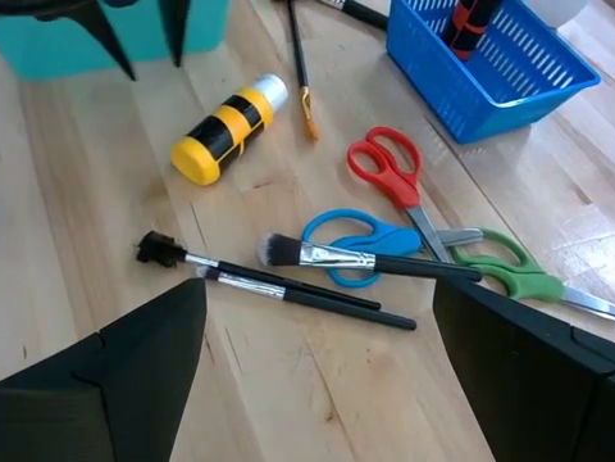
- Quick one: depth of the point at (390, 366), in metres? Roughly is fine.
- It's 0.25 metres away.
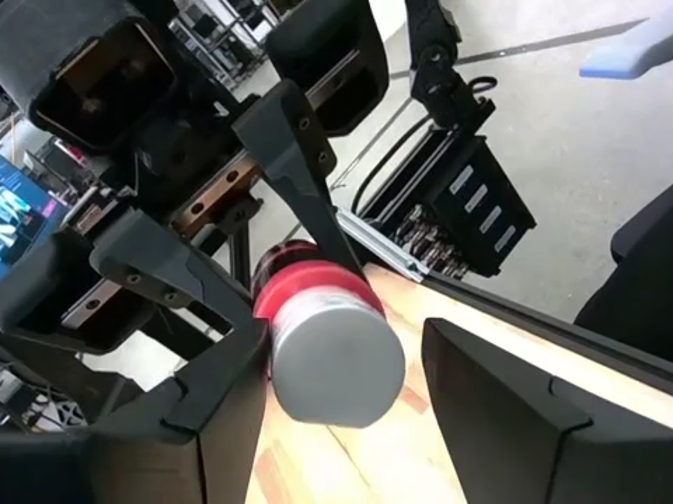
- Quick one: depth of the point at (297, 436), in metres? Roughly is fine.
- It's 0.48 metres away.
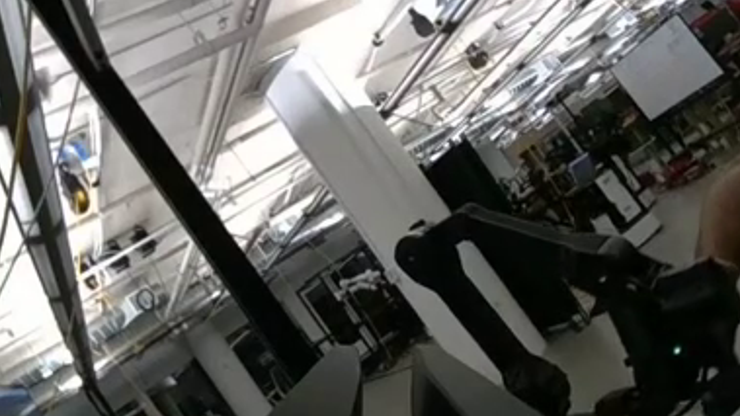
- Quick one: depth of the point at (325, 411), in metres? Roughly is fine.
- It's 0.08 metres away.
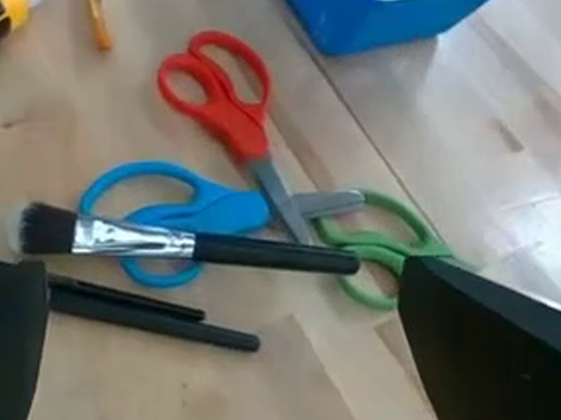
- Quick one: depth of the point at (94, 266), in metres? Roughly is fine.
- It's 0.25 metres away.
